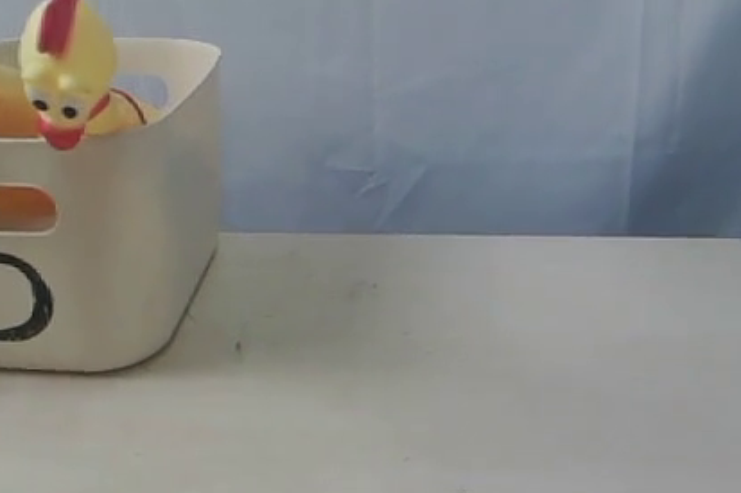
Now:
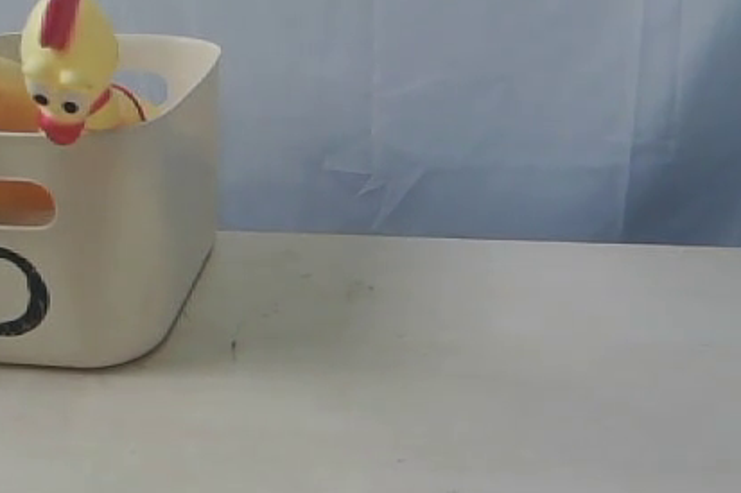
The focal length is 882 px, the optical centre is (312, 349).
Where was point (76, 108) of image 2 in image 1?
[75, 113]
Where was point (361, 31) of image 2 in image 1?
[360, 30]
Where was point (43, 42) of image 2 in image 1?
[41, 48]
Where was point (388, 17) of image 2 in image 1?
[387, 15]
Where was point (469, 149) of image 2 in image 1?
[470, 146]
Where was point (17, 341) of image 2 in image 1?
[22, 346]
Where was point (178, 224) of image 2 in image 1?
[180, 227]
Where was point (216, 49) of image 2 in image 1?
[215, 50]
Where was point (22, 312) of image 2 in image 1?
[27, 318]
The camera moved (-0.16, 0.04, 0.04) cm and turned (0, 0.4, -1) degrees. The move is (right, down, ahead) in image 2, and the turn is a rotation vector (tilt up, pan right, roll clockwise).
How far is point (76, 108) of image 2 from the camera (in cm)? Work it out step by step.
In image 1: (75, 113)
Lens distortion: small
Corrected for the turn = (75, 113) rotated by (0, -0.4, 1) degrees = (73, 108)
Parallax in x = 73 − 76 = -3 px, too small to triangulate
Estimated depth ≈ 35.1 cm
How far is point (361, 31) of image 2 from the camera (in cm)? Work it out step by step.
In image 1: (360, 30)
Lens distortion: small
Corrected for the turn = (360, 30) rotated by (0, -0.4, 1) degrees = (359, 31)
Parallax in x = 359 − 361 = -2 px, too small to triangulate
Estimated depth ≈ 73.7 cm
